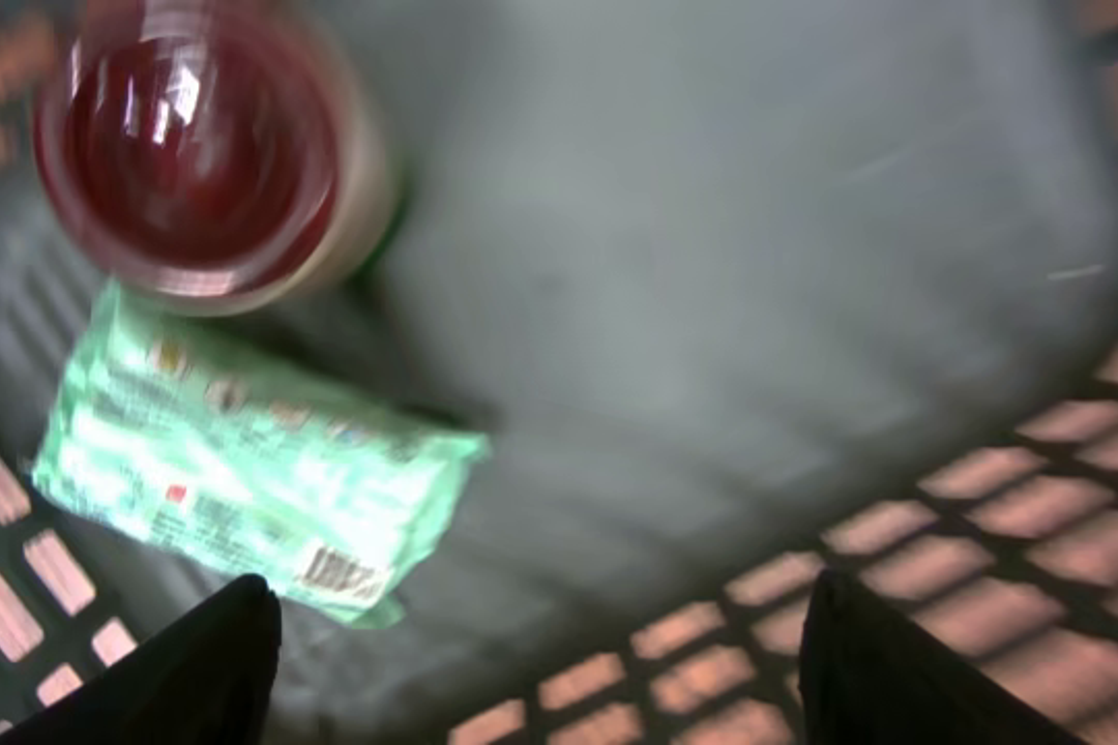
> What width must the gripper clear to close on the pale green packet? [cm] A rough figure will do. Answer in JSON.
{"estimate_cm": 7}
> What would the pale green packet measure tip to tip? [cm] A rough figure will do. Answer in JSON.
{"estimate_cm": 12}
